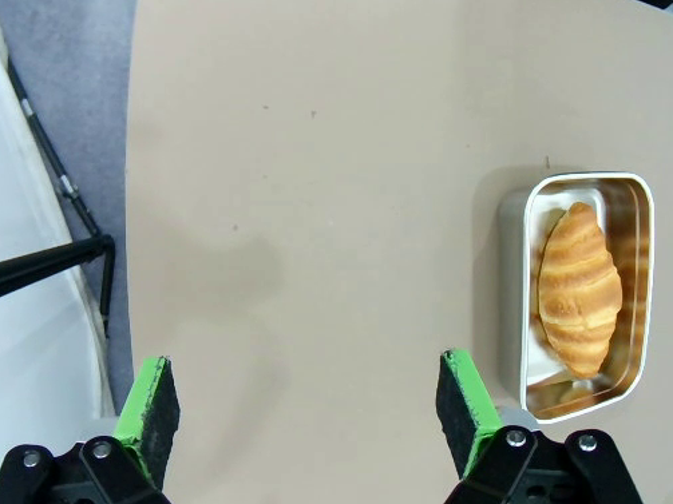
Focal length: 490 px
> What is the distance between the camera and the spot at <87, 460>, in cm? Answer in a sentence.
The estimated depth of the spot at <87, 460> from the camera is 8.8 centimeters.
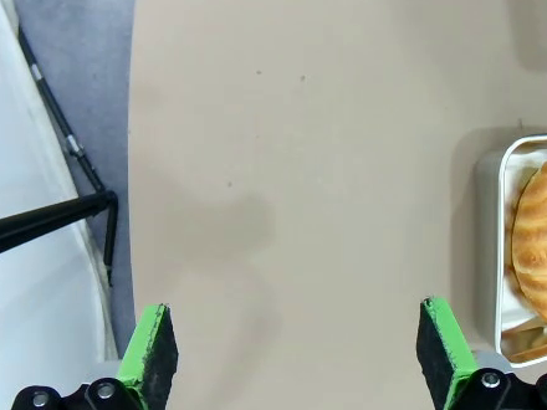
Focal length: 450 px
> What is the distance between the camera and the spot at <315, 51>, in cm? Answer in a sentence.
The estimated depth of the spot at <315, 51> from the camera is 32.5 centimeters.
